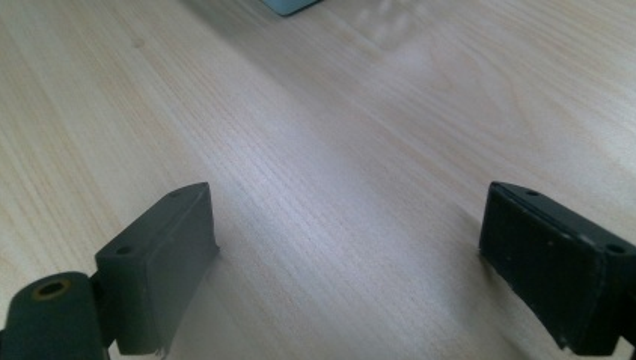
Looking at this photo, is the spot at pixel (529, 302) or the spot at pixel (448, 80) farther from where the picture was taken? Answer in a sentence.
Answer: My answer is the spot at pixel (448, 80).
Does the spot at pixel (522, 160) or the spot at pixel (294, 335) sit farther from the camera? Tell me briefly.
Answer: the spot at pixel (522, 160)
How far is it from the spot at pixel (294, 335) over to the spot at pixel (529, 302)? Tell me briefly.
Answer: About 59 millimeters.
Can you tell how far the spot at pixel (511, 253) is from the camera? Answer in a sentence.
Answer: The depth is 78 millimeters.
